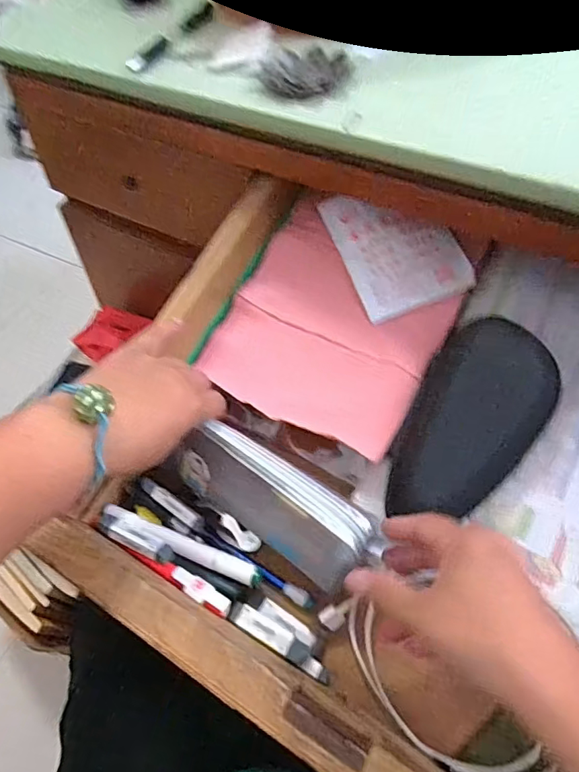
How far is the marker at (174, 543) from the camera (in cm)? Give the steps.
Edge pixels: (104, 513), (259, 579)
True size parallel to the image plane ≈ 13.6 cm
Size in pixels = √((259 − 104)² + (579 − 513)²) = 168 px
Focal length ≈ 520 px
Depth = focal length × true size ÷ size in pixels = 520 × 13.6 ÷ 168 = 42.1 cm
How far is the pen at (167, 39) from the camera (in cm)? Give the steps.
Edge pixels: (129, 71), (213, 7)
True size parallel to the image plane ≈ 9.7 cm
Size in pixels = √((213 − 129)² + (71 − 7)²) = 106 px
Depth = focal length × true size ÷ size in pixels = 520 × 9.7 ÷ 106 = 47.6 cm
